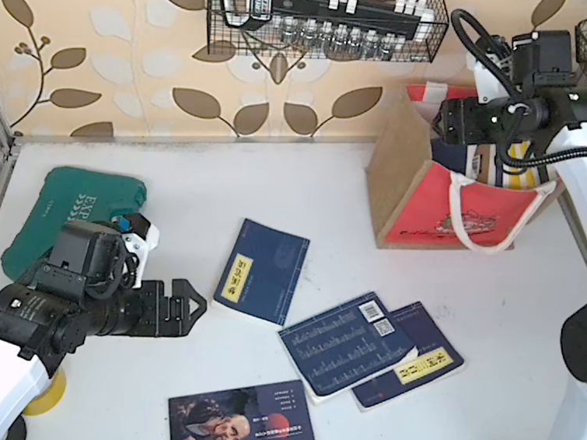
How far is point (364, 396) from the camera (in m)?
0.866
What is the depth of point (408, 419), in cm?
87.0
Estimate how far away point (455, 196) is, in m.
0.866
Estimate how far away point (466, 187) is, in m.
0.858
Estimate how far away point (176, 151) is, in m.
1.210
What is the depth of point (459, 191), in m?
0.863
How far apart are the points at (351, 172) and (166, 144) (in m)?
0.390
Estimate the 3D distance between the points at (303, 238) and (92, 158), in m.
0.485
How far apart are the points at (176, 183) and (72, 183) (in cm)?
20.6
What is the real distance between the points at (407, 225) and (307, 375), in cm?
30.9
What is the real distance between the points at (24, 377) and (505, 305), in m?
0.802
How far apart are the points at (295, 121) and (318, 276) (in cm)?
37.3
